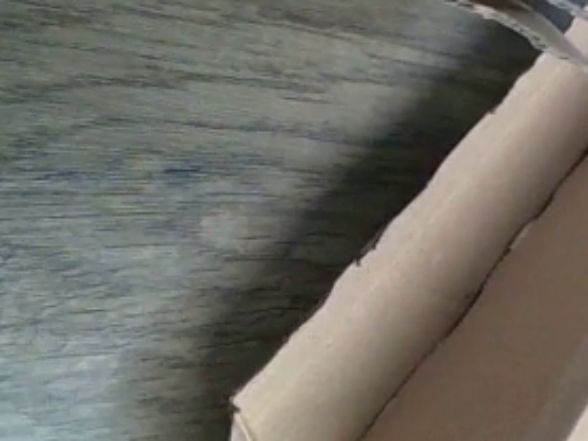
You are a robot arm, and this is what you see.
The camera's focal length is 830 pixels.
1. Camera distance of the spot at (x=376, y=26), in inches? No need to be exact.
Roughly 8 inches.
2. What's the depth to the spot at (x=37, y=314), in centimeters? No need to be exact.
Roughly 16 centimeters.
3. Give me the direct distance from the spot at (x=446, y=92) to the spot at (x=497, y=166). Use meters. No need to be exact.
Roughly 0.03 meters.
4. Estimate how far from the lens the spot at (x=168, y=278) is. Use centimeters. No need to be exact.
Roughly 18 centimeters.
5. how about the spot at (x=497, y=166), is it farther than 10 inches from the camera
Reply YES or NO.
NO.
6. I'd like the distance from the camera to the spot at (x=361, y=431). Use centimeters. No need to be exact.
Roughly 19 centimeters.
